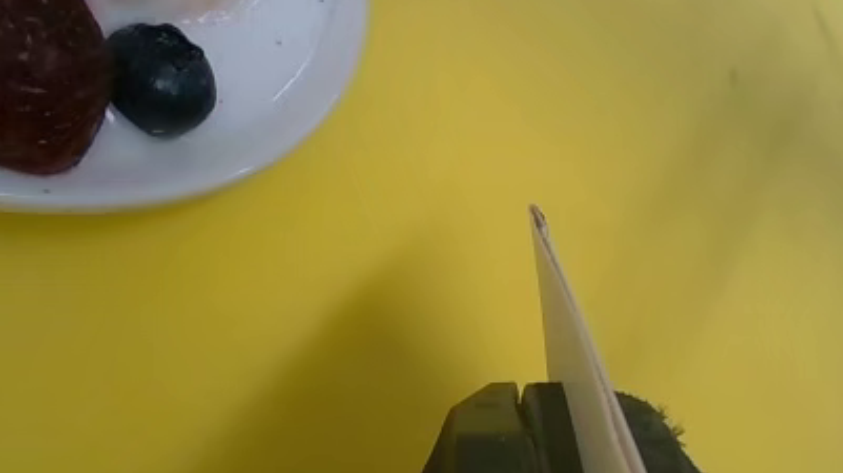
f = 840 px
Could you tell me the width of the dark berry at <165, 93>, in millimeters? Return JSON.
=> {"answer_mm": 11}
